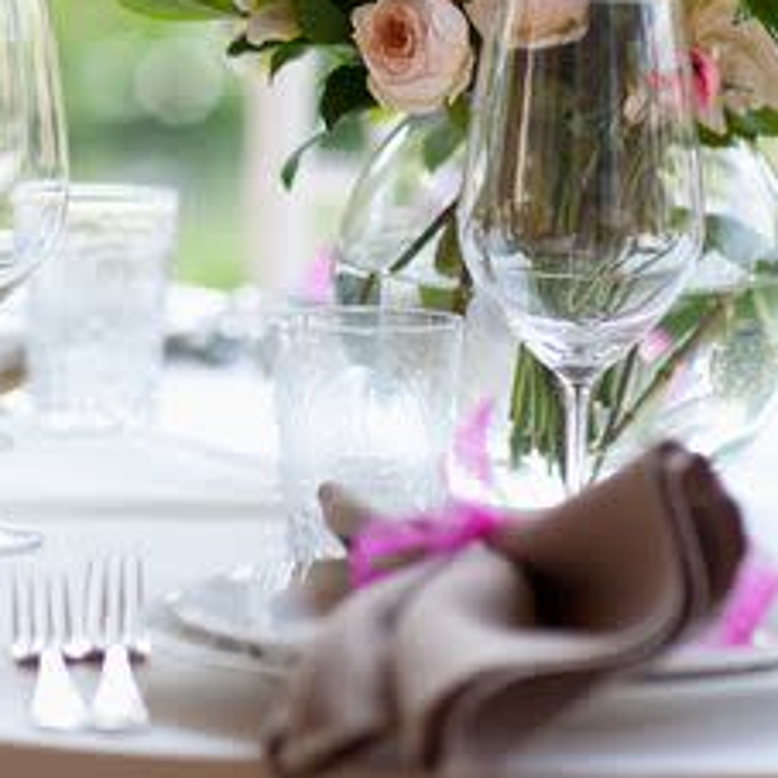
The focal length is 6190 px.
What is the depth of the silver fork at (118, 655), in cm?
217.8
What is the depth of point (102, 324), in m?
2.619
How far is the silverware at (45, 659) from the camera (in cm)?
216.2
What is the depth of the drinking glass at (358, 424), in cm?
229.3
